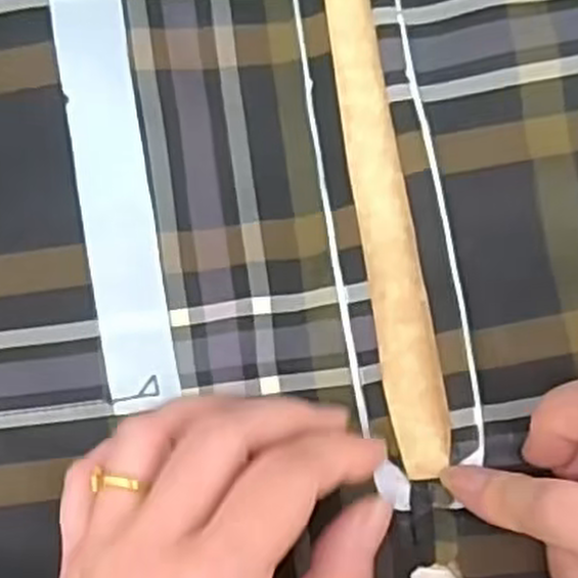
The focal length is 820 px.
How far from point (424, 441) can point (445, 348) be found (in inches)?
1.26

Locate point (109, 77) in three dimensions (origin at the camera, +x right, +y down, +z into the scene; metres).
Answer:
(-0.060, -0.069, 0.282)

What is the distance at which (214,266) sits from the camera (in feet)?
0.93

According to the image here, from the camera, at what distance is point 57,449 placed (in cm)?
27.1

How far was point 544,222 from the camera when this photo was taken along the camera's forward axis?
288mm

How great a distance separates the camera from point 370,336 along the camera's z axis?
0.905 ft

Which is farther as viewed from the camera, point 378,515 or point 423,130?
point 423,130

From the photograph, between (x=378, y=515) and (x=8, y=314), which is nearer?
(x=378, y=515)

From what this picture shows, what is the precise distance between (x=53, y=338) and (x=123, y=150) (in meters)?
0.07

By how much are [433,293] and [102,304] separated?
4.35 inches

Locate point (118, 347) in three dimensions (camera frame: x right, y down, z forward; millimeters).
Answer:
(-58, 20, 274)

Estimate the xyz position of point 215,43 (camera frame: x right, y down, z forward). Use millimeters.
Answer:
(-26, -82, 293)

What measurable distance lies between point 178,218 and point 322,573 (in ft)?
0.42

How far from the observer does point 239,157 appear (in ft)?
0.95

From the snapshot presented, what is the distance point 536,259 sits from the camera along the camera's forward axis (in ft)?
0.93

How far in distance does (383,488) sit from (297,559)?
0.04 meters

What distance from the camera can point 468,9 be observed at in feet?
0.98

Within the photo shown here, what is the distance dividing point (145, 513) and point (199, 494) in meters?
0.02

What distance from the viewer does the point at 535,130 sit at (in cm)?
29.3

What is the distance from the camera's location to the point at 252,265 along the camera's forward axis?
282 millimetres

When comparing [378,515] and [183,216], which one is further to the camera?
[183,216]
